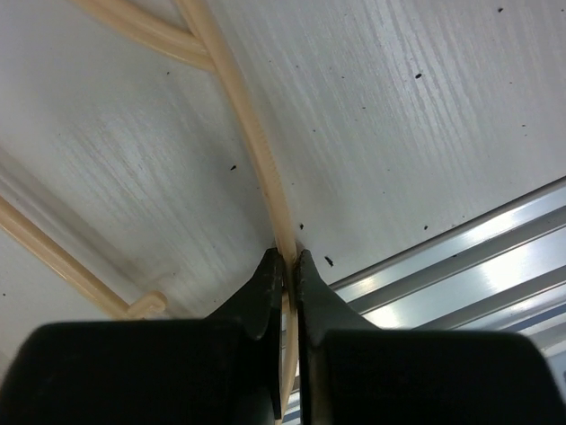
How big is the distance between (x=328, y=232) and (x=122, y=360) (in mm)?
118

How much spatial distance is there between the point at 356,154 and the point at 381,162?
0.41 inches

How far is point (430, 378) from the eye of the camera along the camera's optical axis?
30mm

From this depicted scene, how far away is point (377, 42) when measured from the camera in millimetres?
116

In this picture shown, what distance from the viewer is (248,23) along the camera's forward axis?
113 mm

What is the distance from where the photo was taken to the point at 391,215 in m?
0.143

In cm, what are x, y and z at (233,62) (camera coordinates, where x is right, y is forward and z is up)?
(-1.7, 11.6, 5.0)

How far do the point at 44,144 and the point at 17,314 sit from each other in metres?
0.085

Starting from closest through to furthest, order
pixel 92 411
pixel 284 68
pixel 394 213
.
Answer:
1. pixel 92 411
2. pixel 284 68
3. pixel 394 213

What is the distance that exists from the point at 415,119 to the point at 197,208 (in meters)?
0.090

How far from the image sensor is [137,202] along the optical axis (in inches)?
5.45

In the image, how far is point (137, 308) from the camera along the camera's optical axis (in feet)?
0.501

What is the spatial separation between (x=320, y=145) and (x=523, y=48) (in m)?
0.076

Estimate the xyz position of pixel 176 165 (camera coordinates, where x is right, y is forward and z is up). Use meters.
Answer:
(-0.040, 0.132, 0.018)

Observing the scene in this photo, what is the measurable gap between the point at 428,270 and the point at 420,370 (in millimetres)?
135

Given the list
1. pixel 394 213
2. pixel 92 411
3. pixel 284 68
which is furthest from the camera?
pixel 394 213

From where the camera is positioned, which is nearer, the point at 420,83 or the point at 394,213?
the point at 420,83

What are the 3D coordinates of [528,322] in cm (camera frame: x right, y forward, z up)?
(11.9, 16.6, -5.3)

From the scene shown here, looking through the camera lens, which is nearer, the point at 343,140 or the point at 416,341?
the point at 416,341

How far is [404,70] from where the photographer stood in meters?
0.120

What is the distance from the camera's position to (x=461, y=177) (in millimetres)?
136

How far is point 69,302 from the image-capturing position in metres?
0.157

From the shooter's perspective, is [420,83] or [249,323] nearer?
[249,323]
